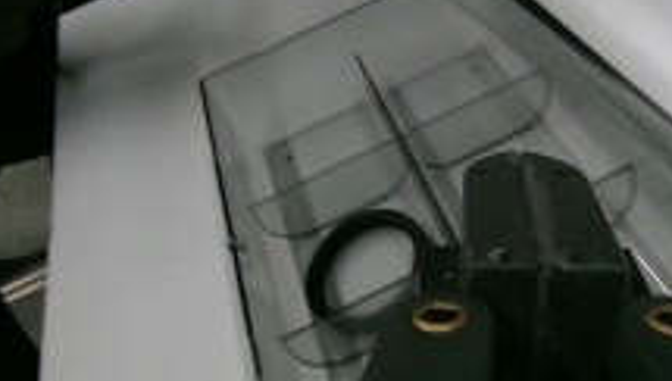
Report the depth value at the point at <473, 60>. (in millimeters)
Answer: 293 mm, roughly.
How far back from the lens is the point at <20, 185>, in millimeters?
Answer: Approximately 1612 mm.
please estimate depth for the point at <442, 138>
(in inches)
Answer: 10.6 in from the camera.
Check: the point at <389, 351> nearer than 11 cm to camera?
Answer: Yes
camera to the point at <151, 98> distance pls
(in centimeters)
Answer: The camera is 37.6 cm from the point at <151, 98>.
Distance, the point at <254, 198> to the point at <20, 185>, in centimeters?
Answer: ~147.9 cm
